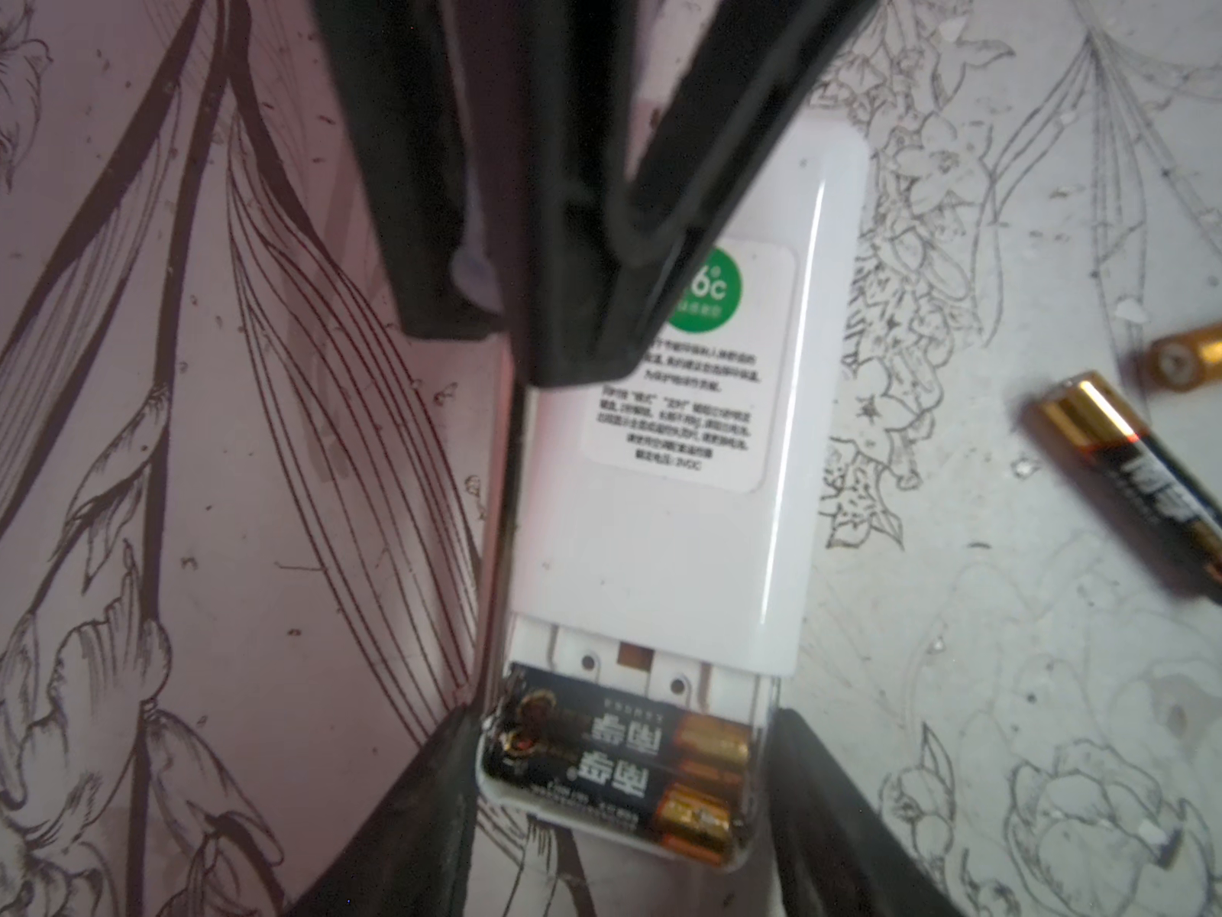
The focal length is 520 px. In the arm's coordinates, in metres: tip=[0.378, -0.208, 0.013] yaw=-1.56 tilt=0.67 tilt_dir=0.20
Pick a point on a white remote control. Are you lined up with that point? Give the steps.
White remote control: pixel (672, 516)
Spot straight below the gripper: (617, 745)
Offset right in the picture ≈ 0.011 m
Offset up in the picture ≈ 0.038 m
Picture right, in the arm's axes = (cos(yaw), sin(yaw)) = (cos(-1.56), sin(-1.56)) = (0.011, -1.000)
Picture up, in the arm's axes = (-sin(yaw), cos(yaw)) = (1.000, 0.011)
Move = offset right · picture right + offset up · picture up = 0.011 · (0.011, -1.000) + 0.038 · (1.000, 0.011) = (0.038, -0.011) m
Goal = tip + move = (0.378, -0.208) + (0.038, -0.011) = (0.416, -0.219) m
Length of the move = √(0.038² + (-0.011)²) = 0.040 m
Lined up (within 0.02 m)? 0.040 ≥ 0.02, so no
